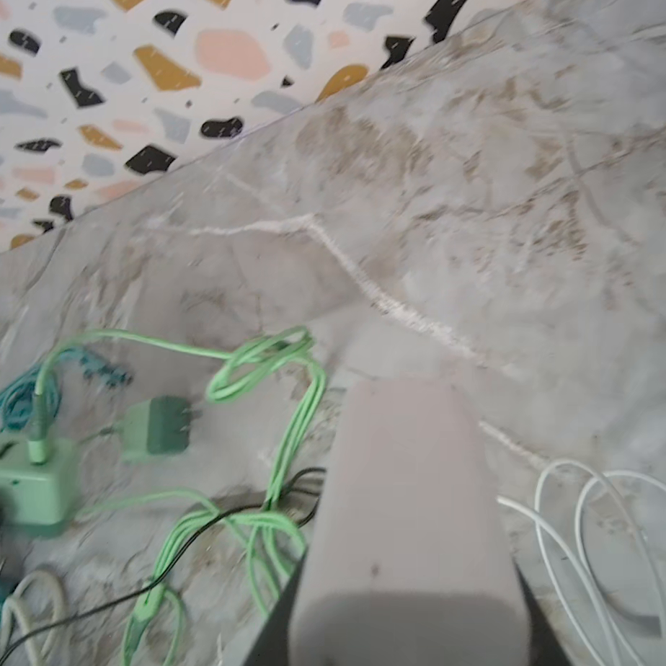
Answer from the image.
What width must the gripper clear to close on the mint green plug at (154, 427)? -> 5.6 cm
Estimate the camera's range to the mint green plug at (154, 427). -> 37.2 cm
